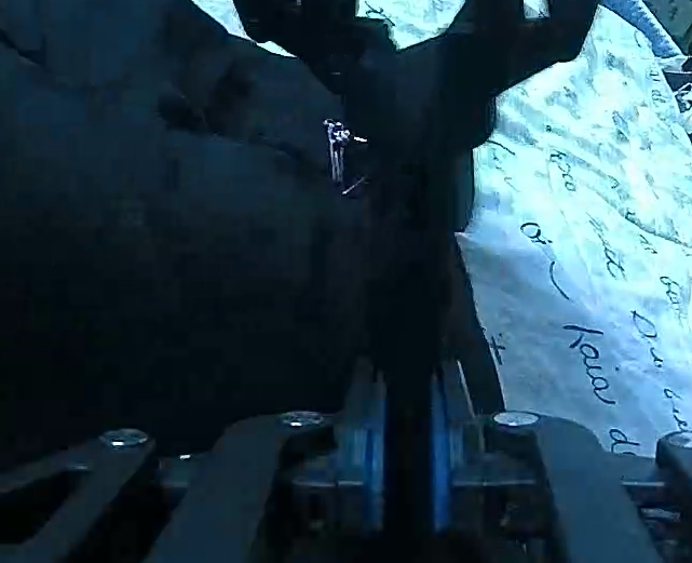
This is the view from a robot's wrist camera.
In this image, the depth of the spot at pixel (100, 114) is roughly 7.3 in.
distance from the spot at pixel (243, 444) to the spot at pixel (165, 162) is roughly 4.4 in
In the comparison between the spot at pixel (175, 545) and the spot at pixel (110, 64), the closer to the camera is the spot at pixel (175, 545).
